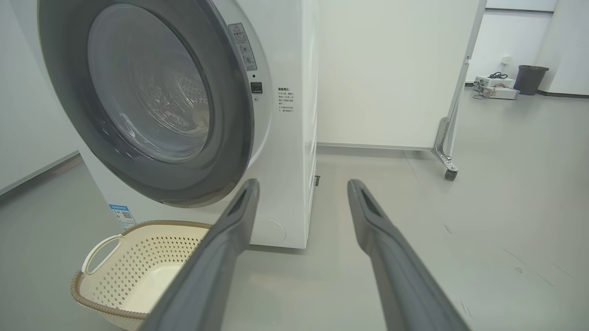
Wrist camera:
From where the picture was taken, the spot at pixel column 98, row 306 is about 39 cm away.
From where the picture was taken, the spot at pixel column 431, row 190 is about 91 cm away.
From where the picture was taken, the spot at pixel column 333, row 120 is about 107 cm away.
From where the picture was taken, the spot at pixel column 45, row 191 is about 96 cm away.
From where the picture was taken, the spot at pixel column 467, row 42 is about 84 cm away.
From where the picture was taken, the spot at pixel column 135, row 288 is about 55 cm away.
